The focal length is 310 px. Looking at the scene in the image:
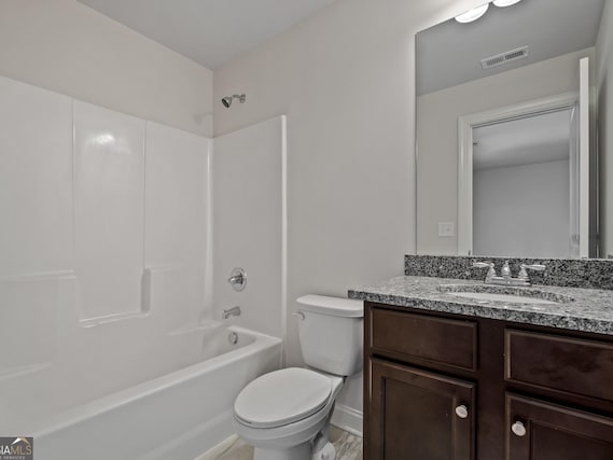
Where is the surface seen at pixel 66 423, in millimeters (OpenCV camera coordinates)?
(-866, 699, 1141)

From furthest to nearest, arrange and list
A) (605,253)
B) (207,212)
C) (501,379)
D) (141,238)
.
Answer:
(207,212) > (141,238) > (605,253) > (501,379)

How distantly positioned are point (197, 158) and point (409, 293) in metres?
2.04

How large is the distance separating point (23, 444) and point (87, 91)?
1880 mm

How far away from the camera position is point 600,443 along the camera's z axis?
0.72 m

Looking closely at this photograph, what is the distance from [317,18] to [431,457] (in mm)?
2272

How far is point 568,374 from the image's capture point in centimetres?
76

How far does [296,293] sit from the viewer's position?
81.2 inches

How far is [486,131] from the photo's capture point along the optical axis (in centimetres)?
142

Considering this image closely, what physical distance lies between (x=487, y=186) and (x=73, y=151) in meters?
2.22

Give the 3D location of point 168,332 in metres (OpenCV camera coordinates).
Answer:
(-0.98, 0.72, 2.24)

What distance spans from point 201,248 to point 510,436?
2.21 metres

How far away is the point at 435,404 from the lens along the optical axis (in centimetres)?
95

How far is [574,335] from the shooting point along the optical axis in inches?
29.7

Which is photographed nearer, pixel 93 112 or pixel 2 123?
pixel 2 123

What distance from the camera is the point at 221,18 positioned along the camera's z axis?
2036 millimetres

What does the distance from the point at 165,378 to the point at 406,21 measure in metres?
2.13

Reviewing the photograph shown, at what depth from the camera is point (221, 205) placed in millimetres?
2510

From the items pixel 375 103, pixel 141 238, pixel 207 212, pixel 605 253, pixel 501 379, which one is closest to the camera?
pixel 501 379

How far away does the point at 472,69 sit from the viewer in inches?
57.3

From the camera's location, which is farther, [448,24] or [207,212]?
[207,212]

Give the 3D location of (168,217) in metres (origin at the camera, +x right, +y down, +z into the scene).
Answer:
(-1.01, -0.09, 2.31)

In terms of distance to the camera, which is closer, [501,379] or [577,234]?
[501,379]
